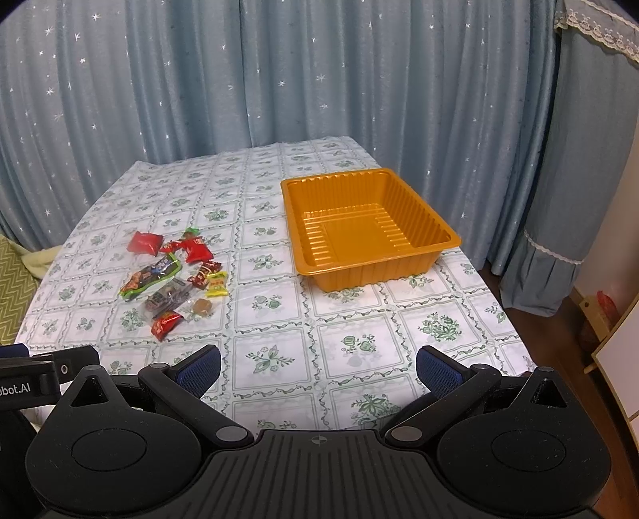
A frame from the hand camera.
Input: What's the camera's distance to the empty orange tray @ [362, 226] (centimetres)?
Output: Approximately 51.4 cm.
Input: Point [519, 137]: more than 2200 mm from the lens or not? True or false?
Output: false
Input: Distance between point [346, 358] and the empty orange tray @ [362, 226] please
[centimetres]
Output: My estimate is 26.9 cm.
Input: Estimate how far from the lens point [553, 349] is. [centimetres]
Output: I'd estimate 110.0 cm.
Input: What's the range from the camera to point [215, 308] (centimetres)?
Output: 38.5 cm, roughly.
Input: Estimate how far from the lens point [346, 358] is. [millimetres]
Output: Roughly 318 mm from the viewpoint.
